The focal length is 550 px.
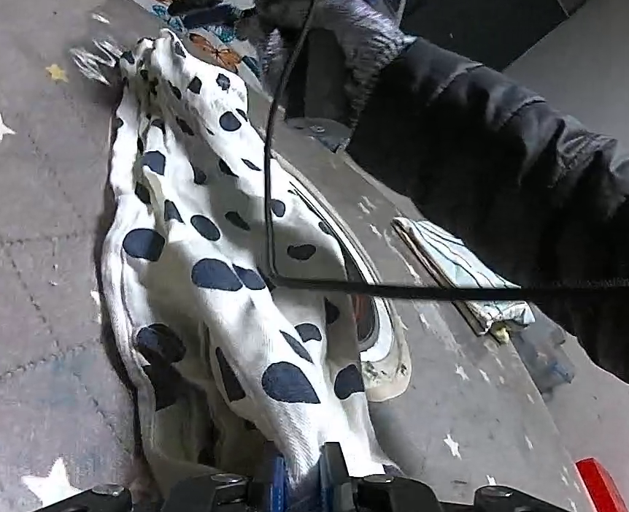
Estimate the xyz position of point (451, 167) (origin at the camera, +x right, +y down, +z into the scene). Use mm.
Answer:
(79, -52, 307)

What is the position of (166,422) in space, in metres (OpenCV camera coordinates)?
(-0.056, 0.063, 0.195)

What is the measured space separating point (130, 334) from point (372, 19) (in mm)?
247

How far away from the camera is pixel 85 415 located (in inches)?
6.91

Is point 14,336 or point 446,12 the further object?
point 446,12

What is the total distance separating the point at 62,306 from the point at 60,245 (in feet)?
0.118

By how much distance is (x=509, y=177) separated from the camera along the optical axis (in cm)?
29.0

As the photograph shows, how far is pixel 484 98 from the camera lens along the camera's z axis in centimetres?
29.7

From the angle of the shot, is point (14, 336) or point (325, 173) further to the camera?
point (325, 173)

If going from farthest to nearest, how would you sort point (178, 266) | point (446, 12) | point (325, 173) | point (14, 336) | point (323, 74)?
point (446, 12)
point (325, 173)
point (323, 74)
point (178, 266)
point (14, 336)

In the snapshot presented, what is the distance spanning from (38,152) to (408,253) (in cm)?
57.5

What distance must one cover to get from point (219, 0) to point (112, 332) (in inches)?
10.97

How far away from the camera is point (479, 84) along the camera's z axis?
0.988 ft

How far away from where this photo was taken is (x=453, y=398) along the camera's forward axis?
502 millimetres

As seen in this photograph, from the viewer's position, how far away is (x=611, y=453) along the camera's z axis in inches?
66.73

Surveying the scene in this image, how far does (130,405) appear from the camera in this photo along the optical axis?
195 mm

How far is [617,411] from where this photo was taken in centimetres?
175.8
